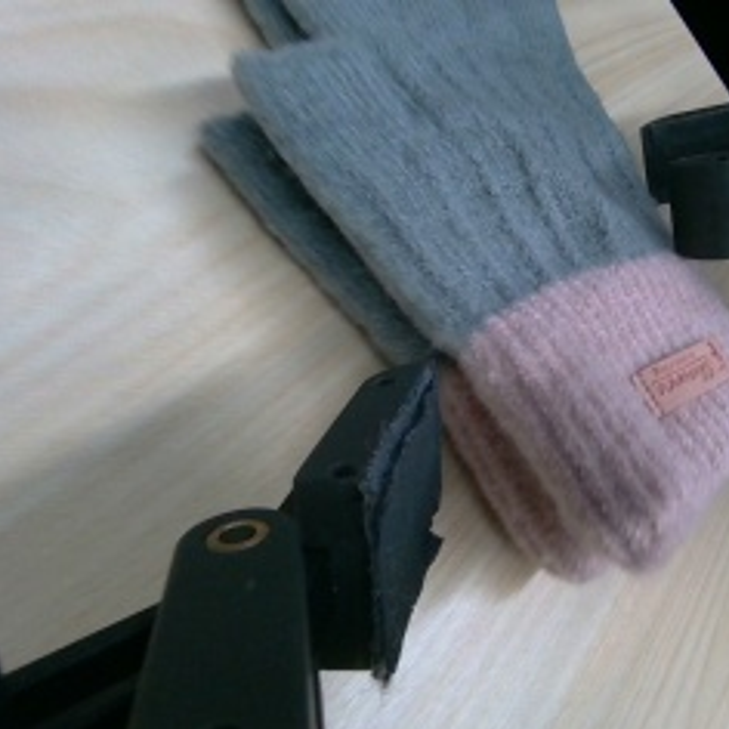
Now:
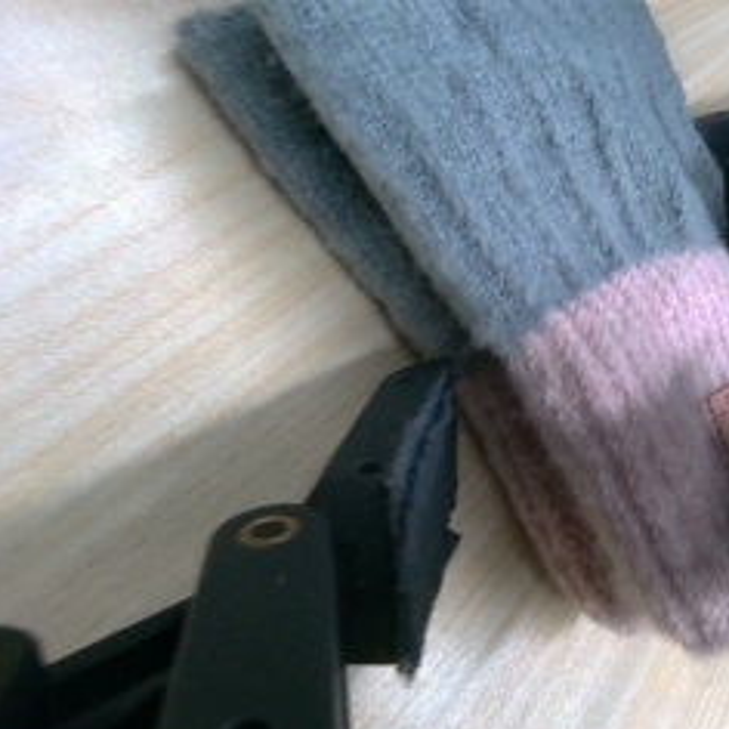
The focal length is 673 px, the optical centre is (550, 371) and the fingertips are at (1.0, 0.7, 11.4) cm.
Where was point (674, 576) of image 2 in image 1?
[602, 505]
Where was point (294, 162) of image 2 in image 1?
[292, 223]
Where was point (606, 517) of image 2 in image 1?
[546, 465]
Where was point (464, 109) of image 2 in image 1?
[416, 175]
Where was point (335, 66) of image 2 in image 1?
[316, 153]
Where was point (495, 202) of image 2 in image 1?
[443, 243]
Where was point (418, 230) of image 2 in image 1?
[385, 266]
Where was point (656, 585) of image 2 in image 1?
[588, 514]
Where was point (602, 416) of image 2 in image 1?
[533, 387]
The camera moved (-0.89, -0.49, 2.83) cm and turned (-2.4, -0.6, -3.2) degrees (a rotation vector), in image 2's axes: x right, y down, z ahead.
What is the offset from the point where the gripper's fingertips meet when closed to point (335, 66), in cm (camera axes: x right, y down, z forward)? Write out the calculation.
Same point in image 1: (316, 153)
Lens distortion: small
Corrected for the turn = (316, 153) rotated by (2.4, 0.6, 3.2) degrees = (334, 109)
Parallax in y = 109 − 66 = 43 px
Pixels from centre = 109 − 371 = -262 px
Depth = (focal length × move down − pixels from centre × move ahead) / parallax = (673 × (-0.49) − (-262) × 2.83) / 43 = (-329.77 − (-741.46)) / 43 = 411.69 / 43 = 9.6 cm
Right of the camera = (x − centre x) × depth / focal length = (335 − 550) × 9.6 / 673 = -3.1 cm
Down from the camera = (y − centre y) × depth / focal length = (66 − 371) × 9.6 / 673 = -4.4 cm
From the fingertips = (right, down, depth) − fingertips = (-3.1, -4.4, 9.6) − (1.0, 0.7, 11.4) = (-4.1, -5.1, -1.8) cm
Between the fingers? no
